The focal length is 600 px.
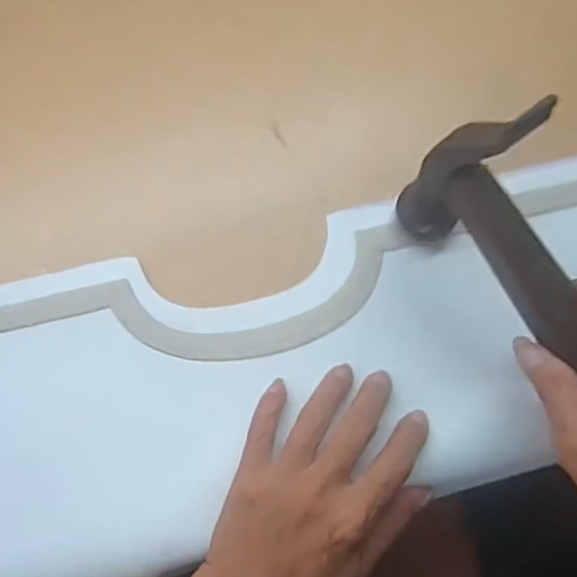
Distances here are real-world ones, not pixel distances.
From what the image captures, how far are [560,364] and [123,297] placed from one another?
0.212 m

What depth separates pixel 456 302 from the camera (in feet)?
1.092

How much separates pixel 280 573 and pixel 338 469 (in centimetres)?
5.4

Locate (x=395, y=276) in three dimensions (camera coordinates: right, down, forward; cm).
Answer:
(5.6, -0.4, 34.1)

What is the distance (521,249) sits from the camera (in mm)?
284

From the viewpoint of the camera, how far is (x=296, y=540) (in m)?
0.261

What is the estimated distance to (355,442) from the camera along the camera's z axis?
0.914 feet

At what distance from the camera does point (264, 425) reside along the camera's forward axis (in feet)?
0.960

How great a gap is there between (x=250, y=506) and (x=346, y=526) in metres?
0.044

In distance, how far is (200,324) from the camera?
32.6 cm

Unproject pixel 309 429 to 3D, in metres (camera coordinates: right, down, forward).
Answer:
(0.009, 0.068, 0.284)

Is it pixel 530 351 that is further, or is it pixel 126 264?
pixel 126 264

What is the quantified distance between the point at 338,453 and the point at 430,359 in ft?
0.264

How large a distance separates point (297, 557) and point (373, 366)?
11.1 cm

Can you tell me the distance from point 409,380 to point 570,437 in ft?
0.280

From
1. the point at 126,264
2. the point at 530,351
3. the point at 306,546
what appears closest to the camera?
the point at 306,546

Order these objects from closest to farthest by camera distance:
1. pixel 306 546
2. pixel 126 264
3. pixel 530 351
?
pixel 306 546, pixel 530 351, pixel 126 264

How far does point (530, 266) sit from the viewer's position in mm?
283

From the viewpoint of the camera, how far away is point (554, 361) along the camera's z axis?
28.0 cm

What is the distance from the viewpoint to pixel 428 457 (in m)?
0.313

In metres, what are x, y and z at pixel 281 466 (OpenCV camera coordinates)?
(-0.004, 0.085, 0.279)

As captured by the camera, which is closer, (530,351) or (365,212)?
(530,351)
